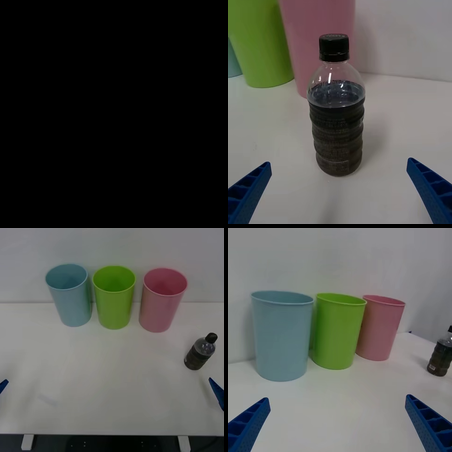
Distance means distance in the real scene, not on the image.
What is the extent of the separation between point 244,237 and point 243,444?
1.611 ft

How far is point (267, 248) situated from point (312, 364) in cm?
35.1

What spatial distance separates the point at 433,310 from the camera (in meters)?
1.122

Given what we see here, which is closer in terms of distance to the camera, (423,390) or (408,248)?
(423,390)

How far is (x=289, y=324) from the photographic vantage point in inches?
17.13

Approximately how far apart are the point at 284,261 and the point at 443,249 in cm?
83.7

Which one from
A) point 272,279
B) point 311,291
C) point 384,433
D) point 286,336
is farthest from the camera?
point 311,291

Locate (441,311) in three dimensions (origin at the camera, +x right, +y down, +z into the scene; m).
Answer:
(0.644, -0.179, 1.175)

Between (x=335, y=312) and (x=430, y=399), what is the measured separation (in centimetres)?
36.2

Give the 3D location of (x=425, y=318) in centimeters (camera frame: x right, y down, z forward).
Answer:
(51.6, -13.0, 111.1)

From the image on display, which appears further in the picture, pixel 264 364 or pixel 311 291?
pixel 311 291

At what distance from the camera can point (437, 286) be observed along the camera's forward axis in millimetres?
1044

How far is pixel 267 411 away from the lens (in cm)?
14.7

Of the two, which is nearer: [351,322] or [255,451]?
[255,451]

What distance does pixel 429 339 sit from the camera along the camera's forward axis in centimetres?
121.6

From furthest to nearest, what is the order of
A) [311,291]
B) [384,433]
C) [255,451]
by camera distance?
[311,291] → [384,433] → [255,451]

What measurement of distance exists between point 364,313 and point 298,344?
281mm

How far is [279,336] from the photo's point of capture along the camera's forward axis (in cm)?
44.2

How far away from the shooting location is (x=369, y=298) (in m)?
0.707

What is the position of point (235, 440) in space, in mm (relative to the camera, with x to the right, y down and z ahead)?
(-60, 58, 102)

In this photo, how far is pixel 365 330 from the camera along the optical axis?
664 mm

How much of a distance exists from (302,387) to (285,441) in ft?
0.534

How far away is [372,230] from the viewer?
655mm
